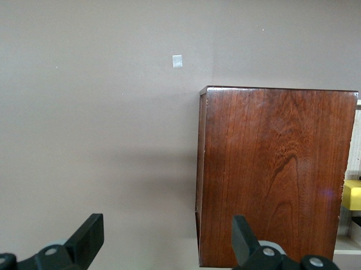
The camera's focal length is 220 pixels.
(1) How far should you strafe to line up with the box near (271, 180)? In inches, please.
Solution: right: 7 inches
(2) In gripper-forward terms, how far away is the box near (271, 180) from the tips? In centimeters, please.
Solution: 22 centimeters
